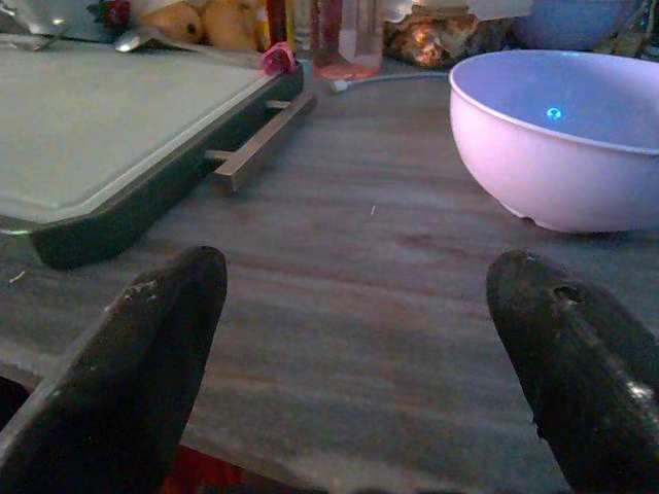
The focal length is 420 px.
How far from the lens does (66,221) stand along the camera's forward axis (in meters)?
0.179

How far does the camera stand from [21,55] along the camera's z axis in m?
0.379

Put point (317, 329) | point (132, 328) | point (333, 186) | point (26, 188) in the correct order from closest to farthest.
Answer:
1. point (132, 328)
2. point (317, 329)
3. point (26, 188)
4. point (333, 186)

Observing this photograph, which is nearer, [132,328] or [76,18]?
[132,328]

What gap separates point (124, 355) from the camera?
0.060 meters

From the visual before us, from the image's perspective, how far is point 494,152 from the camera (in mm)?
192

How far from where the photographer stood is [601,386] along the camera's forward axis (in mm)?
64

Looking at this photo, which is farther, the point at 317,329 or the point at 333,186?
the point at 333,186

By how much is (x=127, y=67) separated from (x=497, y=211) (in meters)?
0.327

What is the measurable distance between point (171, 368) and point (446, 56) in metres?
0.454

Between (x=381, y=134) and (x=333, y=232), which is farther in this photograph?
(x=381, y=134)

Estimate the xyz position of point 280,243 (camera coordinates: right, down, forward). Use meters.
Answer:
(-0.026, -0.003, 0.215)

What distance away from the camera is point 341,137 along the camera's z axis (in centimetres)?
31.0

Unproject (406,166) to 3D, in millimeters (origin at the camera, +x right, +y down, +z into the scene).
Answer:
(49, -54, 275)

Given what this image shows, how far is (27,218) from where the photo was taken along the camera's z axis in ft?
0.601

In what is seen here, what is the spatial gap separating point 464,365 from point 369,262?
6.6 cm

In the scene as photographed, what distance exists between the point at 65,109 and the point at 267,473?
277 millimetres

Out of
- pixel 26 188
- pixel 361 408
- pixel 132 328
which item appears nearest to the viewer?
pixel 132 328

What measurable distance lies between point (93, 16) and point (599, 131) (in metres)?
0.447

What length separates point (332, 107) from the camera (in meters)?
0.356

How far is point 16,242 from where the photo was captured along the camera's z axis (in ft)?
0.594

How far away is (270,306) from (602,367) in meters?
0.137

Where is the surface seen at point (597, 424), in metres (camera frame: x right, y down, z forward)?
(0.040, 0.027, 0.064)
